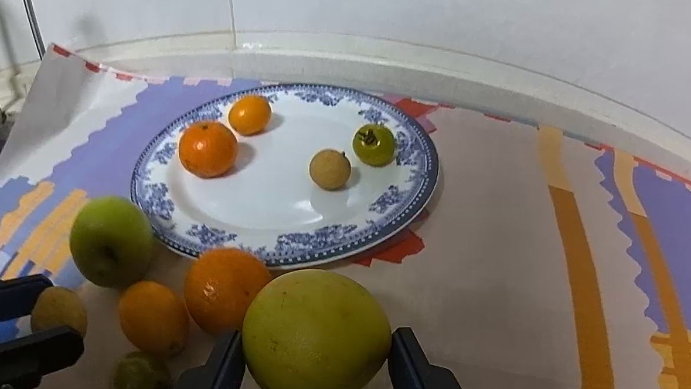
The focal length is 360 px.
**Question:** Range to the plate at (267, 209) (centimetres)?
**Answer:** Depth: 22.1 cm.

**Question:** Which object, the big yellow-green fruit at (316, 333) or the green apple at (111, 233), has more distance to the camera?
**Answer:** I think the green apple.

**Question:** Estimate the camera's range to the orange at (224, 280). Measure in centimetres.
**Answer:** The depth is 14.6 cm.

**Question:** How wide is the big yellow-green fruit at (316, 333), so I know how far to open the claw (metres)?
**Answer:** Best guess: 0.045 m.

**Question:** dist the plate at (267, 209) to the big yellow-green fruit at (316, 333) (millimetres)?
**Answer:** Around 133 mm.

